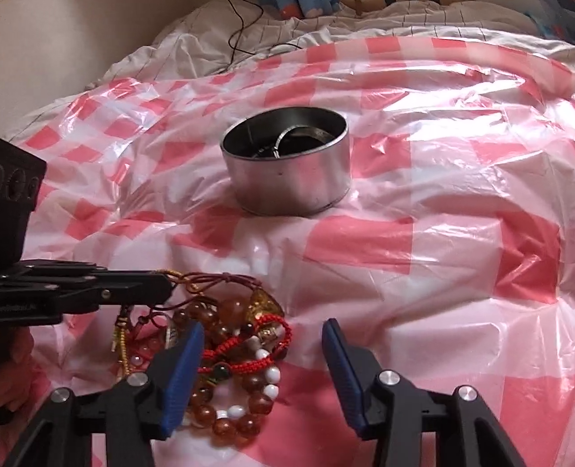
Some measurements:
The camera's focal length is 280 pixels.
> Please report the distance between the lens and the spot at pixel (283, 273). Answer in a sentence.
The camera is separated from the spot at pixel (283, 273) by 5.9 in.
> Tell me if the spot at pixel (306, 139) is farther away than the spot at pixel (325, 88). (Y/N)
N
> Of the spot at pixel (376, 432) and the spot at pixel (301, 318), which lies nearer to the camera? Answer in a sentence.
Checking the spot at pixel (376, 432) against the spot at pixel (301, 318), the one with less depth is the spot at pixel (376, 432).
